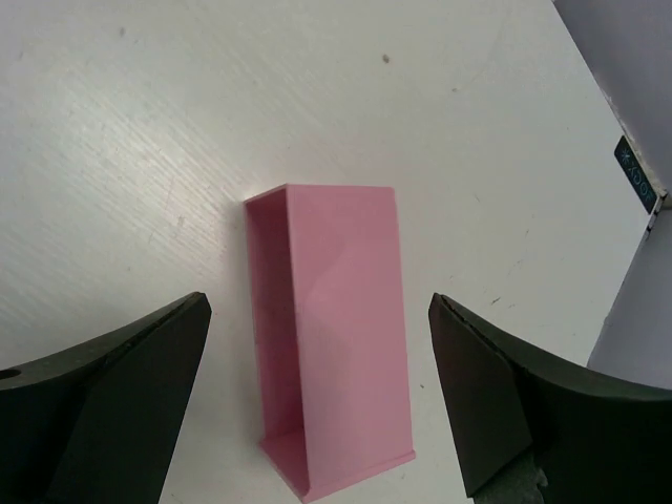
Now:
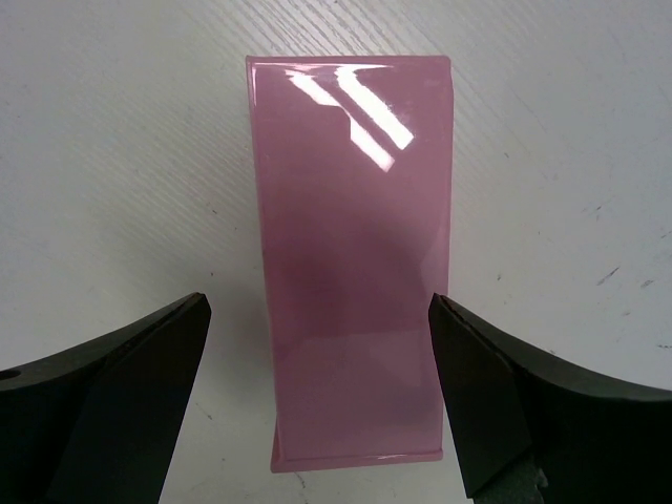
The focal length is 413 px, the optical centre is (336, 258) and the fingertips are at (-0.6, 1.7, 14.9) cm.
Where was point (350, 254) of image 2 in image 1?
[349, 308]
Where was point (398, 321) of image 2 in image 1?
[381, 352]
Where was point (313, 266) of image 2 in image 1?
[328, 319]
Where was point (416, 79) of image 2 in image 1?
[377, 199]
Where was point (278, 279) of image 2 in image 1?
[306, 332]
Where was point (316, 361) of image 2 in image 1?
[331, 394]
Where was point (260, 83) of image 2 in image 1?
[294, 197]
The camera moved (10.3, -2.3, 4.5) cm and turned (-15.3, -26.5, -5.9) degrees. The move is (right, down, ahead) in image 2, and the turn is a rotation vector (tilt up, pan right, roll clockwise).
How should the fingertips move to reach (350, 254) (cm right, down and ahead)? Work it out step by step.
In image 1: (349, 308)
Lens distortion: small
With the camera's turn undone = (349, 308) rotated by (15.3, 26.5, 5.9) degrees = (560, 207)
Parallax in x = 560 - 350 = 210 px
Pixels from centre = 560 - 336 = 224 px
Depth = (focal length * move right - pixels from centre * move ahead) / parallax = (413 * 10.3 - 224 * 4.5) / 210 = (4253.9 - 1008) / 210 = 3245.9 / 210 = 15.5 cm
Right of the camera = (x - centre x) * depth / focal length = (350 - 336) * 15.5 / 413 = 0.5 cm
Down from the camera = (y - centre y) * depth / focal length = (254 - 258) * 15.5 / 413 = -0.2 cm
From the fingertips = (right, down, depth) - fingertips = (0.5, -0.2, 15.5) - (-0.6, 1.7, 14.9) = (1.1, -1.9, 0.6) cm
Would the fingertips close on that exact spot? no
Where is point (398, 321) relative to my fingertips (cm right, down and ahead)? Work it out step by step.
In image 1: (381, 352)
Lens distortion: small
With the camera's turn undone = (381, 352) rotated by (15.3, 26.5, 5.9) degrees = (591, 260)
Parallax in x = 591 - 398 = 193 px
Pixels from centre = 591 - 336 = 255 px
Depth = (focal length * move right - pixels from centre * move ahead) / parallax = (413 * 10.3 - 255 * 4.5) / 193 = (4253.9 - 1147.5) / 193 = 3106.4 / 193 = 16.1 cm
Right of the camera = (x - centre x) * depth / focal length = (398 - 336) * 16.1 / 413 = 2.4 cm
Down from the camera = (y - centre y) * depth / focal length = (321 - 258) * 16.1 / 413 = 2.5 cm
From the fingertips = (right, down, depth) - fingertips = (2.4, 2.5, 16.1) - (-0.6, 1.7, 14.9) = (3.0, 0.8, 1.2) cm
Would the fingertips close on that exact spot? maybe
